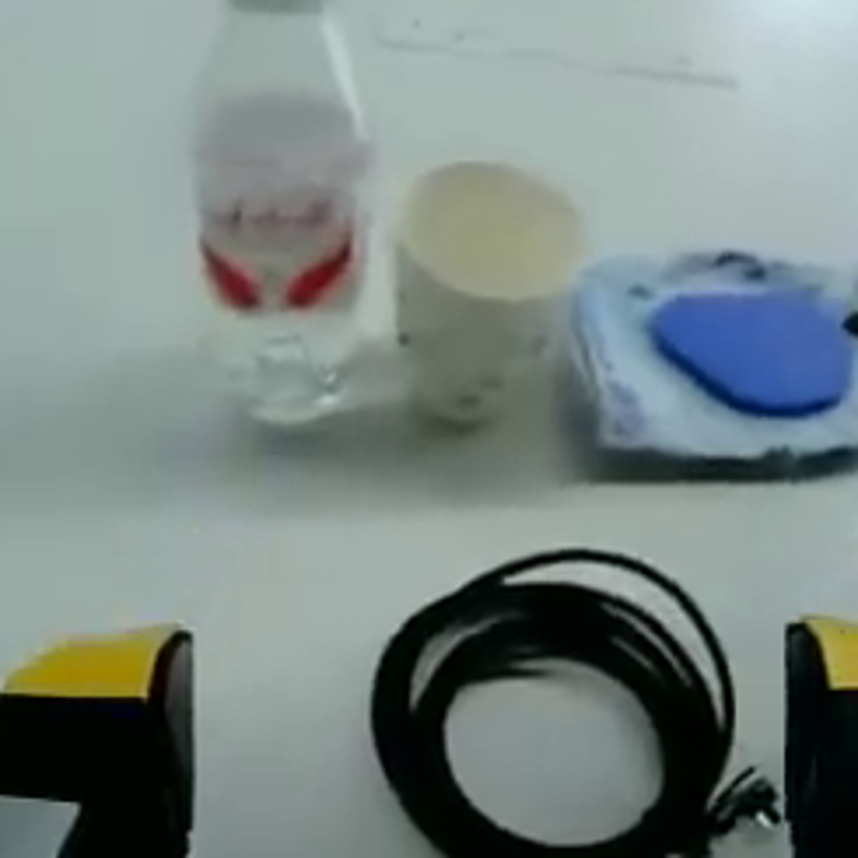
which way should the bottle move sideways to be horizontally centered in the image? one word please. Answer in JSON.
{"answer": "right"}
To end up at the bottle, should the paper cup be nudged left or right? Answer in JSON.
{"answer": "left"}
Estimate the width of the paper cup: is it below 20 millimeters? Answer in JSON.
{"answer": false}
